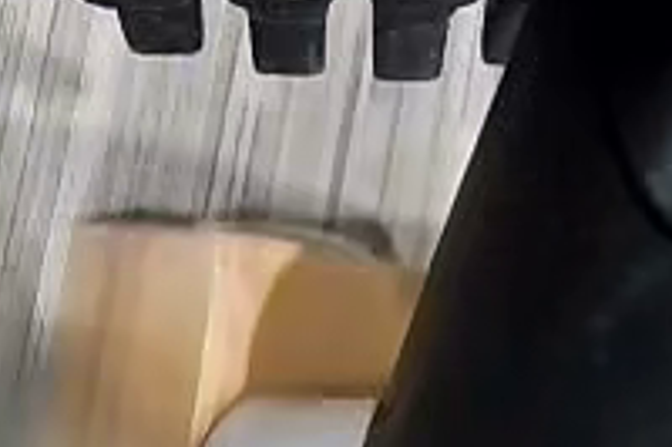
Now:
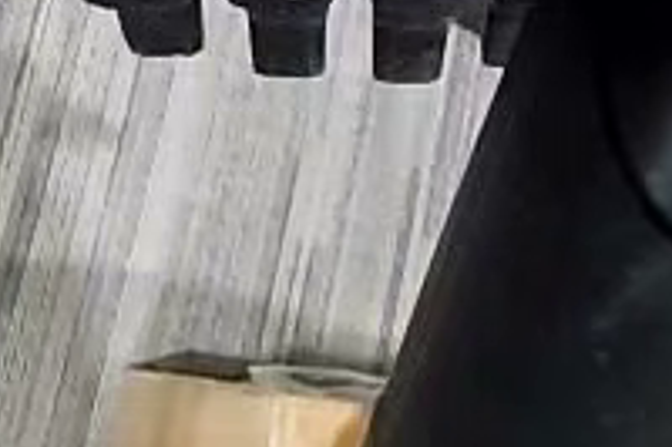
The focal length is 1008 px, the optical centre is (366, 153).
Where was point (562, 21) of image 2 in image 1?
on the gripper
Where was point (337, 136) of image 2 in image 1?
out of view
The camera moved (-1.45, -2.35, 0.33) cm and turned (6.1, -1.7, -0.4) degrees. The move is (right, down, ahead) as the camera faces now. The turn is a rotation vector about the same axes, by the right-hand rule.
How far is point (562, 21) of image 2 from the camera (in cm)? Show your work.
Same point in image 1: it moves with the camera, so can't triangulate
Depth by eye: about 6.7 cm
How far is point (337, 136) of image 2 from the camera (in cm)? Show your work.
Same point in image 1: out of view, so can't triangulate
Depth by eye: about 71.3 cm
